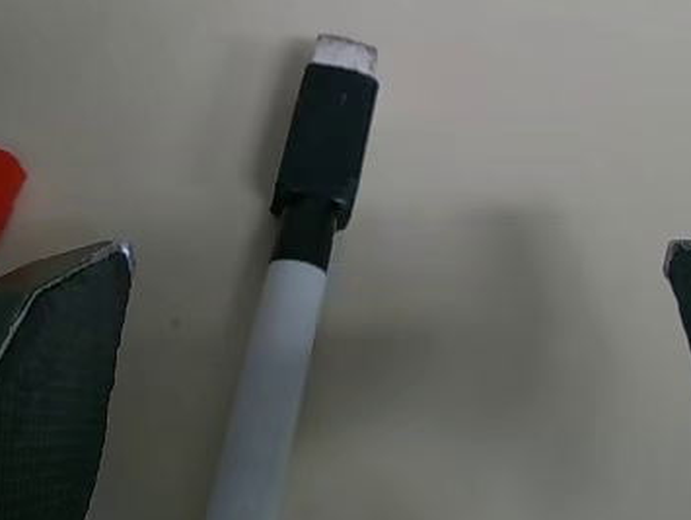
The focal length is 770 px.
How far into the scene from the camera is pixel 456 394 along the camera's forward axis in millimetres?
120

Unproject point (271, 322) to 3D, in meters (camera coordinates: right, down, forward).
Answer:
(-0.011, 0.009, 0.114)

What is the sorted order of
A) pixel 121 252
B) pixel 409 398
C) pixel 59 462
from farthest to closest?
pixel 409 398, pixel 121 252, pixel 59 462

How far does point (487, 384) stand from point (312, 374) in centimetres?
2.7

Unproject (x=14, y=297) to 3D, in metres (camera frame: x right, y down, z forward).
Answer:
(-0.031, 0.003, 0.072)

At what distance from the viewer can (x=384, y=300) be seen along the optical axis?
125mm

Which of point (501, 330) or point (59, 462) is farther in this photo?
point (501, 330)

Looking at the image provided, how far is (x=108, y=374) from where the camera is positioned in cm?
9.2

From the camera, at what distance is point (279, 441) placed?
109 mm

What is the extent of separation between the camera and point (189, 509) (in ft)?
0.357

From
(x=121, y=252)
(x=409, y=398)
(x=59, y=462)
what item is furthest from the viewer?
(x=409, y=398)

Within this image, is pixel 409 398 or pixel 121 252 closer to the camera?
pixel 121 252

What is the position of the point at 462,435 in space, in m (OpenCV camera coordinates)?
(0.017, 0.026, 0.118)

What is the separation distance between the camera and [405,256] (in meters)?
0.129

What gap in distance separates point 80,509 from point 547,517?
65mm

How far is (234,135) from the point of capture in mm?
134

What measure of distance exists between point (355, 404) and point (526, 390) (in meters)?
0.027

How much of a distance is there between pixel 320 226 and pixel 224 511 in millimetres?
44

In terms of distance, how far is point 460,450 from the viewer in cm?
11.7

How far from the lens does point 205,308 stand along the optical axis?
4.74 inches

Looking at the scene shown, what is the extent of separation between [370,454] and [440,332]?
0.022 meters

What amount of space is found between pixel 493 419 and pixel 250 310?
0.133 feet
